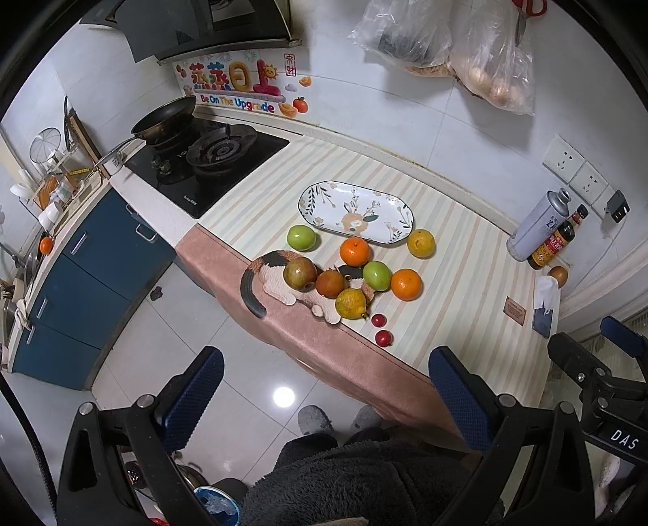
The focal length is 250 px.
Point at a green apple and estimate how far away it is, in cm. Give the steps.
Position in the image: (376, 274)
Edge pixels: (377, 261), (377, 290)
Apparent size = 290 - 261 = 29 px
True size: about 5.8 cm
Distance from the camera = focal length * true size / apparent size = 250 * 5.8 / 29 = 50.0 cm
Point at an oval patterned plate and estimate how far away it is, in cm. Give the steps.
Position in the image: (345, 208)
Edge pixels: (299, 198), (412, 225)
Apparent size = sqrt((412 - 299)^2 + (225 - 198)^2) = 116 px
True size: about 28.3 cm
Distance from the camera = focal length * true size / apparent size = 250 * 28.3 / 116 = 61.0 cm
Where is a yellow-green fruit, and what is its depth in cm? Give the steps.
Position in the image: (349, 302)
Edge pixels: (335, 303), (366, 303)
Apparent size = 366 - 335 = 31 px
True size: about 5.6 cm
Distance from the camera = focal length * true size / apparent size = 250 * 5.6 / 31 = 45.2 cm
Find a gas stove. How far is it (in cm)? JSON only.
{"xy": [197, 165], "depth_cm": 64.1}
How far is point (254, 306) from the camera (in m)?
0.494
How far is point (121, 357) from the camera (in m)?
1.138
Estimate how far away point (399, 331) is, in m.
0.470
